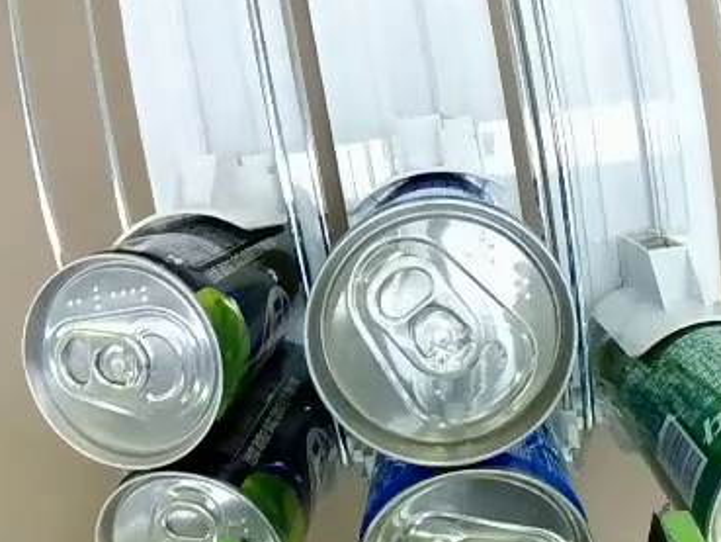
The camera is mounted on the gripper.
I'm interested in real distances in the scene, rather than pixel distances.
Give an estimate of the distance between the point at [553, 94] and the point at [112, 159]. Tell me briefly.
It comes to 17.4 cm.
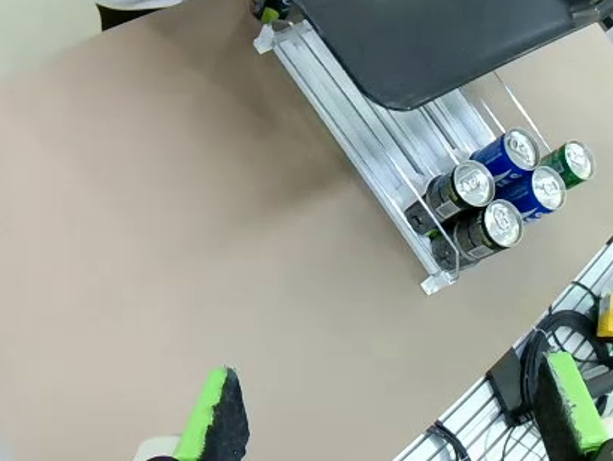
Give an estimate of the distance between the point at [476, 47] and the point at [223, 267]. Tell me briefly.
It comes to 34.5 cm.
